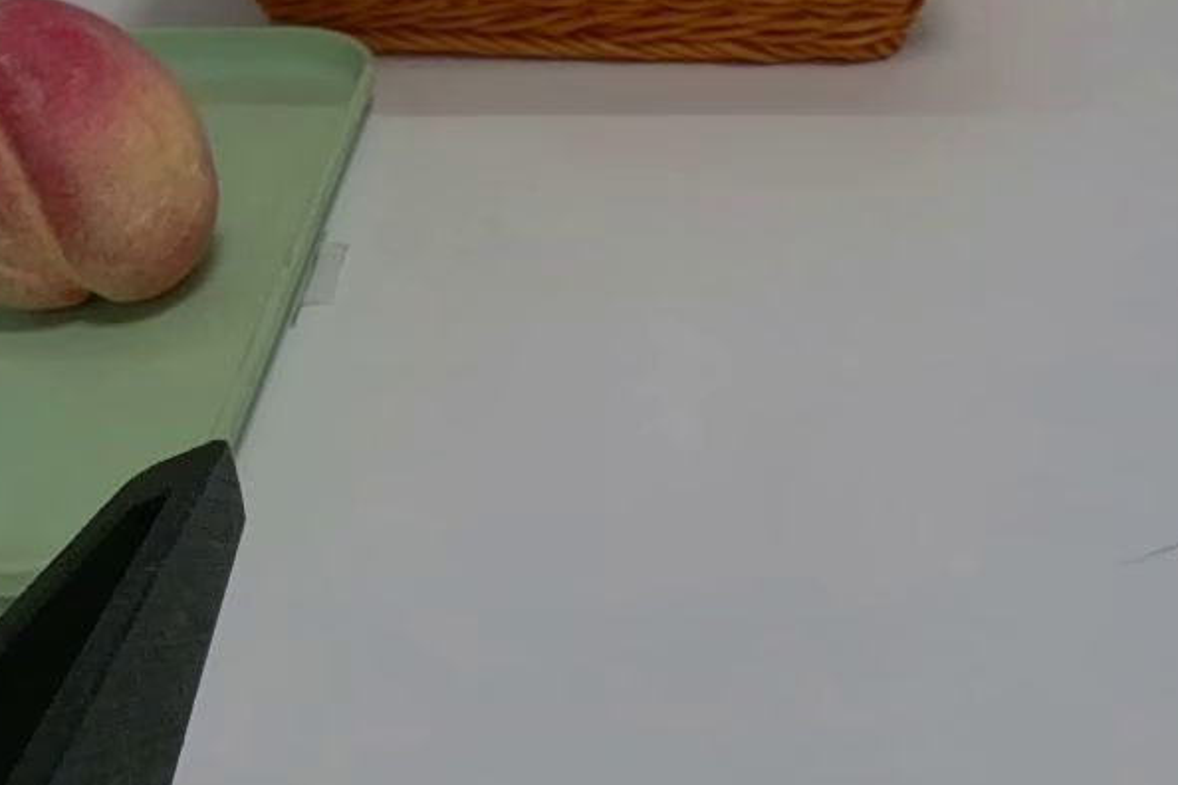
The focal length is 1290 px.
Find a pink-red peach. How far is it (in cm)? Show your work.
Location: (56, 149)
Edge pixels: (56, 0), (56, 312)
Apparent span = 312 - 0 = 312 px
Real span ≈ 7.2 cm
Distance = focal length × real span / apparent span = 1290 × 7.2 / 312 = 29.8 cm
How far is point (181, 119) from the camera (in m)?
0.310
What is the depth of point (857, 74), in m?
0.443
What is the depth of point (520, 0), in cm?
43.6
